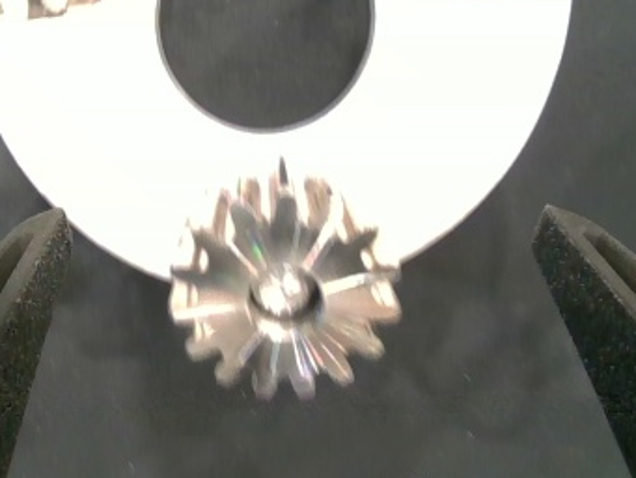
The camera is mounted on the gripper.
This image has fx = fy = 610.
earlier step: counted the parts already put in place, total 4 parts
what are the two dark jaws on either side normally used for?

they're used for gripping and holding things.

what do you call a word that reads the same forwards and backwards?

it's called a palindrome.

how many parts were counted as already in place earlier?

4 parts were counted as already in place.

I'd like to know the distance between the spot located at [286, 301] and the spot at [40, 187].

The vector from the spot located at [286, 301] to the spot at [40, 187] has a length of 8.0cm.

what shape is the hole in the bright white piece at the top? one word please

round

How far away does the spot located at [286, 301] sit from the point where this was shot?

Relative to the camera, the spot located at [286, 301] sits at a depth of 11.5cm.

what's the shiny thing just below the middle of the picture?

a silver metal gear

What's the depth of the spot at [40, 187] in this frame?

From the viewpoint of this photo, the spot at [40, 187] is 15.1cm away.

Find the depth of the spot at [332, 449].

The spot at [332, 449] appears at a camera distance of 20.3cm.

